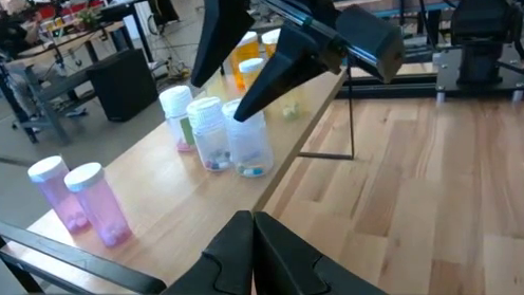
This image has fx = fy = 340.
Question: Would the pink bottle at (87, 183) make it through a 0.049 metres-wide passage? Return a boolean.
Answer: True

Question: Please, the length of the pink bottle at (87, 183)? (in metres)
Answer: In the real world, the longest dimension of the pink bottle at (87, 183) is about 0.063 metres.

